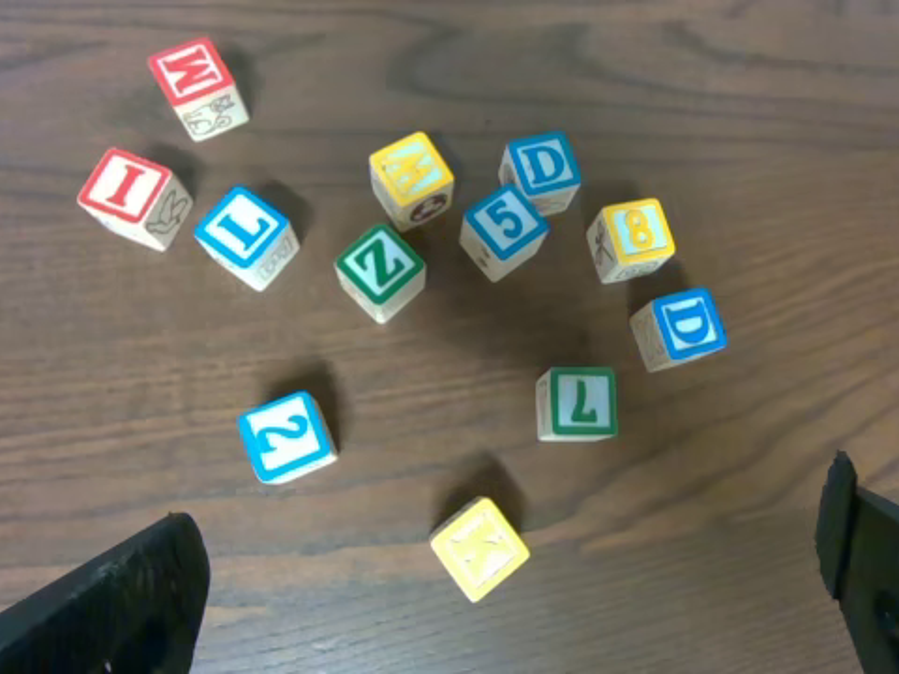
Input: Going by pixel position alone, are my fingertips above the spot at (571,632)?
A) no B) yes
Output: B
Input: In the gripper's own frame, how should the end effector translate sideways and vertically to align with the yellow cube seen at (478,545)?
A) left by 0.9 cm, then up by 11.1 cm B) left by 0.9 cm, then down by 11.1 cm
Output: B
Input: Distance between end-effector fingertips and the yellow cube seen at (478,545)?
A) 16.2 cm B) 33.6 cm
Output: A
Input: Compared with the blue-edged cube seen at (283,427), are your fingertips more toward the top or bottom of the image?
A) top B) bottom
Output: B
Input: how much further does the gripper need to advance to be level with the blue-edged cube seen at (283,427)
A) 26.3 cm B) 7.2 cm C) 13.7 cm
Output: C
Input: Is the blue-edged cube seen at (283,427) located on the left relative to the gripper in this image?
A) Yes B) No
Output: A
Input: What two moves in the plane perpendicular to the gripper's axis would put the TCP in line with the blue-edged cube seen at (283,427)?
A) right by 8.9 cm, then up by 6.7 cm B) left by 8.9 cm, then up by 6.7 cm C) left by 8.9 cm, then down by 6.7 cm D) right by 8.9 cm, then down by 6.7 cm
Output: C
